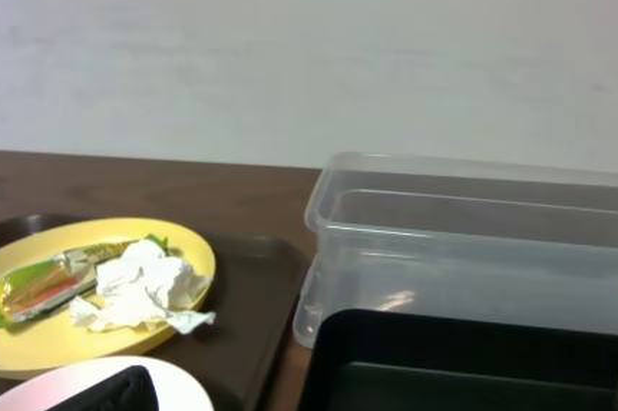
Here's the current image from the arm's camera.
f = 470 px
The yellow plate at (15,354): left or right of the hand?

left

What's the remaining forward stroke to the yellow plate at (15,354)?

6.7in

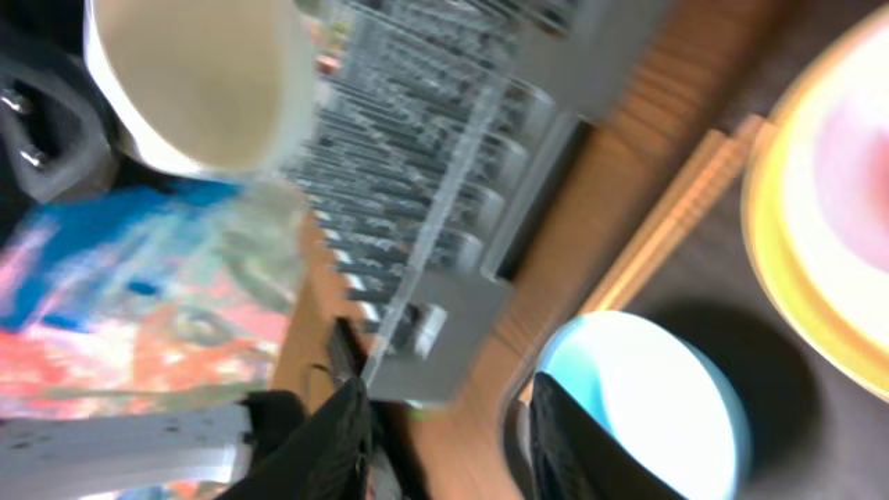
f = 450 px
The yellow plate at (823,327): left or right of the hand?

right

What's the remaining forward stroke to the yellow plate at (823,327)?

4.1in

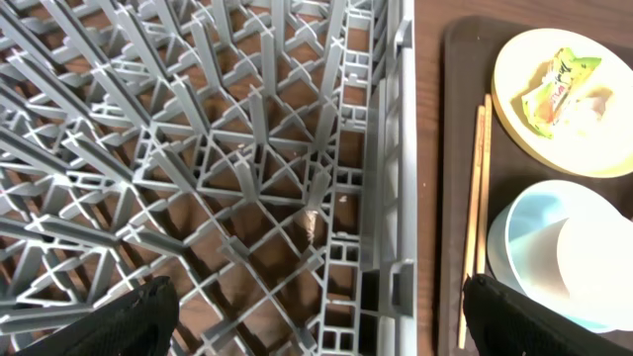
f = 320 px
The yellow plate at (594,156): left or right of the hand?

right

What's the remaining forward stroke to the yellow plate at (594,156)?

9.9in

